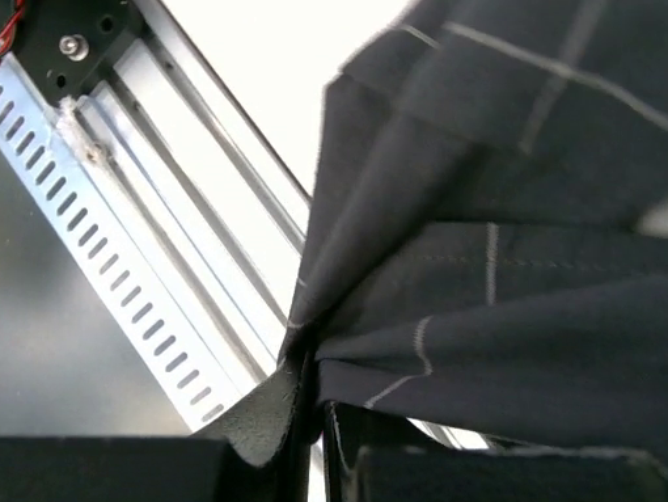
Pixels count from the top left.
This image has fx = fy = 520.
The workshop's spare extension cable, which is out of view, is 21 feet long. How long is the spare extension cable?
21 feet
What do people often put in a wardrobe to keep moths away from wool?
Cedar or lavender
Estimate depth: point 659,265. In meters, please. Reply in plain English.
Somewhere near 0.189 meters.
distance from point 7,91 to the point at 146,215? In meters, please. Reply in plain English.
Best guess: 0.115 meters.
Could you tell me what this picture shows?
A close-up from a gripper shows its dark jaws pinching a piece of black cloth with pale lines, with silvery metal rails and a white surface behind it.
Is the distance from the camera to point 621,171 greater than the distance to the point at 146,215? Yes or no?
No.
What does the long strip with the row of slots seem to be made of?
It seems to be made of metal.
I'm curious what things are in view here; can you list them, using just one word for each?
Fabric, gripper, rails, screw, wires
